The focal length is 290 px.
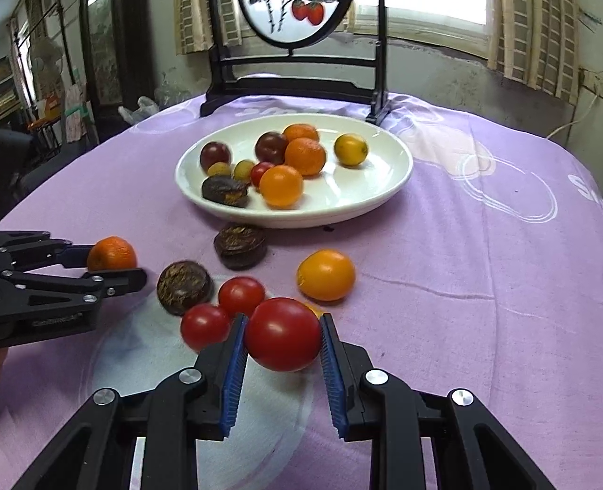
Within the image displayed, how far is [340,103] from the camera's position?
1.669 ft

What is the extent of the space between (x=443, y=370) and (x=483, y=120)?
51.2 centimetres

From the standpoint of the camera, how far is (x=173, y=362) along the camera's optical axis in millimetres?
162

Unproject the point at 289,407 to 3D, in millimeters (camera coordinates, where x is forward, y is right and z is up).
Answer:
(144, -6, -90)

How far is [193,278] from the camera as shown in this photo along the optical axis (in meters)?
0.19

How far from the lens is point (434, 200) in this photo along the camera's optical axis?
282 millimetres

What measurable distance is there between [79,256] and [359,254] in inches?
8.90

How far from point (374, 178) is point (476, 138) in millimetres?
247

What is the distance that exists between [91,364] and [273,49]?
126.7 centimetres

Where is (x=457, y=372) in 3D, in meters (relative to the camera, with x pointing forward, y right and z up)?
(0.150, 0.099, -0.079)

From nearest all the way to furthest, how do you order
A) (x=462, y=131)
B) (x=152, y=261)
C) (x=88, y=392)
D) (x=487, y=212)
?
(x=88, y=392)
(x=152, y=261)
(x=487, y=212)
(x=462, y=131)

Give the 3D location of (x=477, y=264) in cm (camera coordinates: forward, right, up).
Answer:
(21.5, 15.1, -1.6)

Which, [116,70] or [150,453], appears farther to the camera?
[116,70]

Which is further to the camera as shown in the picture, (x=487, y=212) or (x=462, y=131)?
(x=462, y=131)

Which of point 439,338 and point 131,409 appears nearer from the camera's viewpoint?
point 131,409

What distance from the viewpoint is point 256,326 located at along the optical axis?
107 millimetres

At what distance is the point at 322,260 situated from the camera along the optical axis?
0.19m

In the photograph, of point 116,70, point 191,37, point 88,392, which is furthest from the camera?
point 116,70

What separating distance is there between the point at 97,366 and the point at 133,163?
0.32m

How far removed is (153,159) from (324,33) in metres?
0.33

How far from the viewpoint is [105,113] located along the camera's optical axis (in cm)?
137.5

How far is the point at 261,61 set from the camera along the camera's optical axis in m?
0.48

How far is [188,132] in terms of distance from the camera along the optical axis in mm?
441
